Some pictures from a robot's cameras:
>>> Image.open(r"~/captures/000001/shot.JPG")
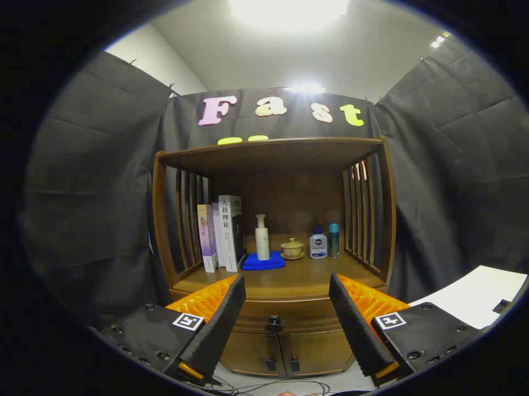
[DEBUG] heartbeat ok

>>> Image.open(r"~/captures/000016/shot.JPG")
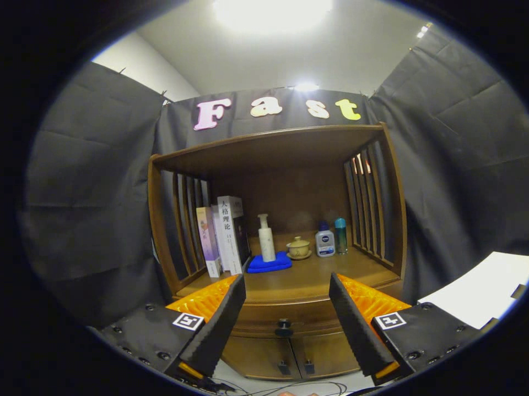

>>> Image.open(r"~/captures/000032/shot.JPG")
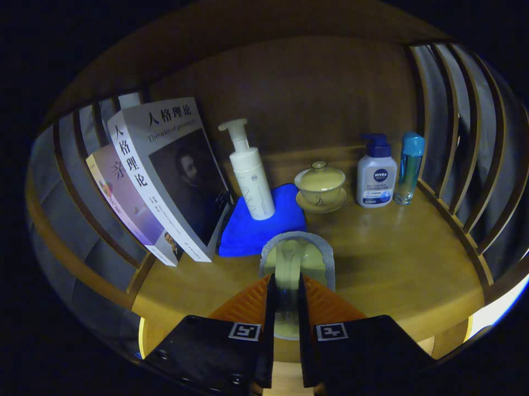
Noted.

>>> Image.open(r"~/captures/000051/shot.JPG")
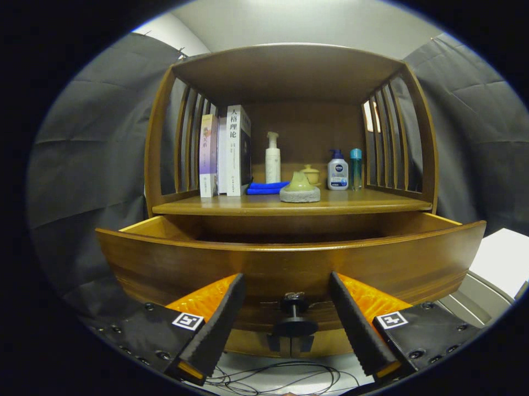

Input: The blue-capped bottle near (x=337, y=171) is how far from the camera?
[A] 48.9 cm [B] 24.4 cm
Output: A
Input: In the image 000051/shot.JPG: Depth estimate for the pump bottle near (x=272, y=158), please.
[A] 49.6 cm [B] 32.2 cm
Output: A
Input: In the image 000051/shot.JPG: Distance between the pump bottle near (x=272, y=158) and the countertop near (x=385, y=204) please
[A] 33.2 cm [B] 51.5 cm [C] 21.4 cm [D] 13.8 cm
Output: A
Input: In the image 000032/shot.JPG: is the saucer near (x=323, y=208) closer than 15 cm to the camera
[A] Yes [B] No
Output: B
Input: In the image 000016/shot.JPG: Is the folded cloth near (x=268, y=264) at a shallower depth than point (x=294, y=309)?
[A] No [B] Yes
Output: A
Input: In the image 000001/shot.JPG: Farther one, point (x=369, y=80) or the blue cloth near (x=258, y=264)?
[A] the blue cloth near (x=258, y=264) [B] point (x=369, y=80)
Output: B
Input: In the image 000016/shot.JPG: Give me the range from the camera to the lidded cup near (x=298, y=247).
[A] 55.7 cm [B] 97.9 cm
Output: A
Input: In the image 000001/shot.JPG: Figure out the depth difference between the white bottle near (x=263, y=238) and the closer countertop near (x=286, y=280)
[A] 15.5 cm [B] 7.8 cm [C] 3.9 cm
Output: A
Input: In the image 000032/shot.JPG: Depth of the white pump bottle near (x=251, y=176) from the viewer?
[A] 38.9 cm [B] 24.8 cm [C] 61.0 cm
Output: B
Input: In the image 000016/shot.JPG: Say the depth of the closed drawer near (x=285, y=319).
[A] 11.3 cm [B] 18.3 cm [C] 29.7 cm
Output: C
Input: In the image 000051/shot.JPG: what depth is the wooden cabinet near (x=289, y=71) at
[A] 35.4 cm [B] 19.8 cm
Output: A
